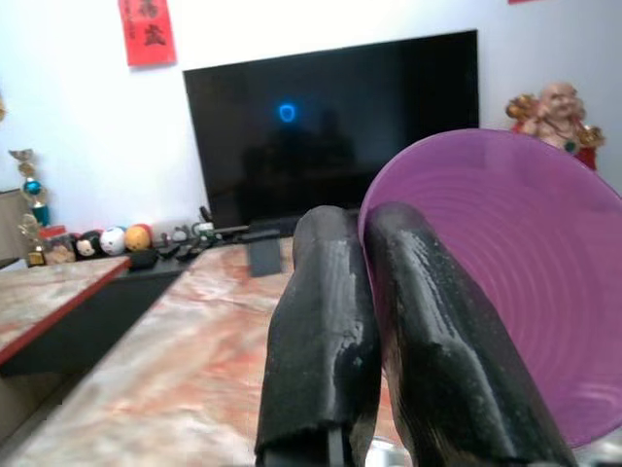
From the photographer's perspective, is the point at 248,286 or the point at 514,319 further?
the point at 248,286

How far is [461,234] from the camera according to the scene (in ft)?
0.42

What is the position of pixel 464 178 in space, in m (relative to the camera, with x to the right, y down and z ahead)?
(0.047, -0.016, 0.119)

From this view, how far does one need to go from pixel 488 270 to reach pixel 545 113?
145.0 cm

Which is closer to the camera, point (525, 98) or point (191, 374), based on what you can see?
point (191, 374)

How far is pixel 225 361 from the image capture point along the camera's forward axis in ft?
1.49

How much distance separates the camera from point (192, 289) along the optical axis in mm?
695

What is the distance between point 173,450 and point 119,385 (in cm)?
14.6

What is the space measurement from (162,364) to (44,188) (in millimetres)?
1526

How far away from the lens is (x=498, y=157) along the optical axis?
0.370 feet

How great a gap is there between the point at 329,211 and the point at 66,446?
0.40 m

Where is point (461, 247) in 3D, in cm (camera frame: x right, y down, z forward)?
(5.1, 0.5, 13.1)

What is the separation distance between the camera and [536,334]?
0.12m

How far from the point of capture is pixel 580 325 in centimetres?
11.0

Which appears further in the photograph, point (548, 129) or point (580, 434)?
point (548, 129)

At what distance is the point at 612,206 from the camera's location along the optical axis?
102 mm

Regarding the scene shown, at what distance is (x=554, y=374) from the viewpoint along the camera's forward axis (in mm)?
108
